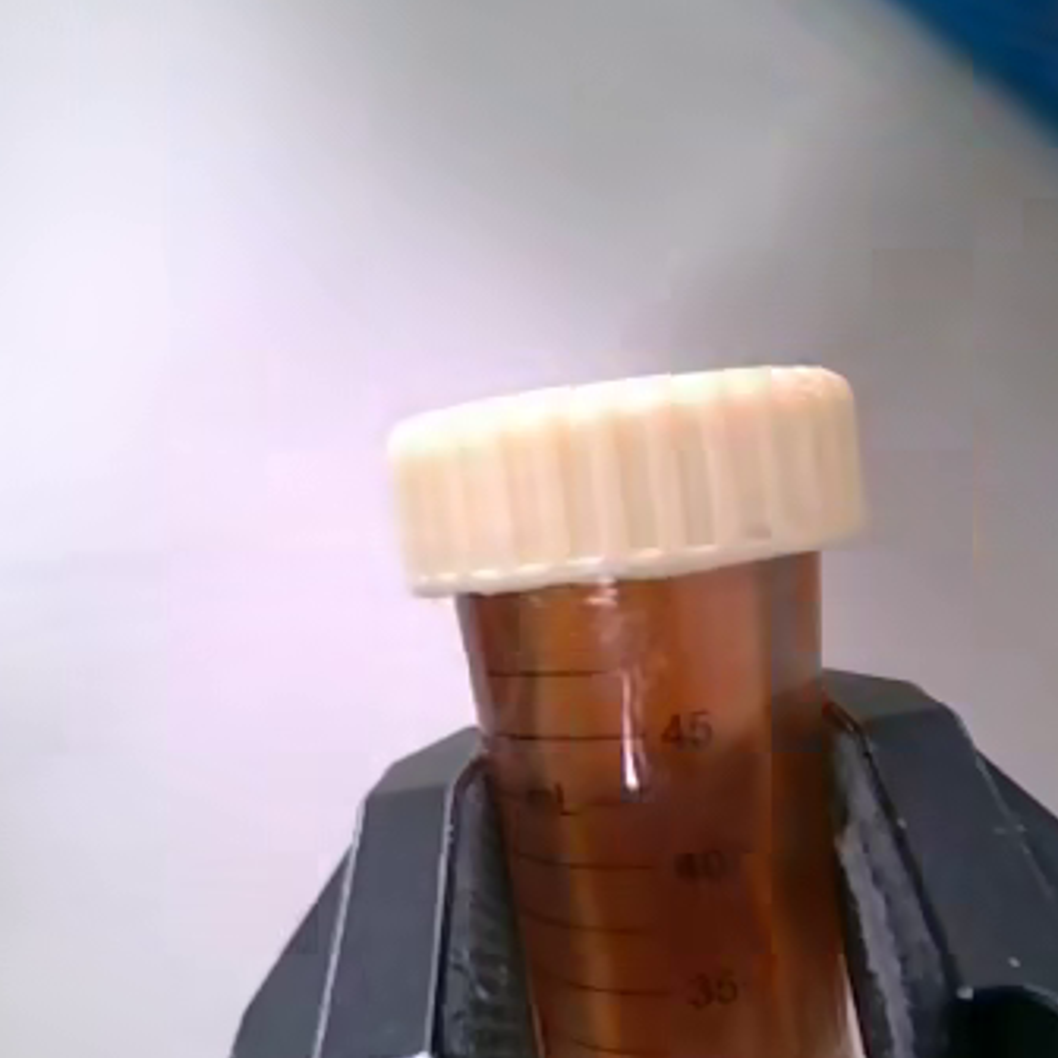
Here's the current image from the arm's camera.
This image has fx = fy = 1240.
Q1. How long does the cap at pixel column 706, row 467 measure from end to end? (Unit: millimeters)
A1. Approx. 30 millimetres.

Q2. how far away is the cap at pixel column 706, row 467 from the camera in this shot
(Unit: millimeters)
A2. Approx. 76 millimetres.

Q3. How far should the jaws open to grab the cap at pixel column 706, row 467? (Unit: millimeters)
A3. Approx. 12 millimetres.

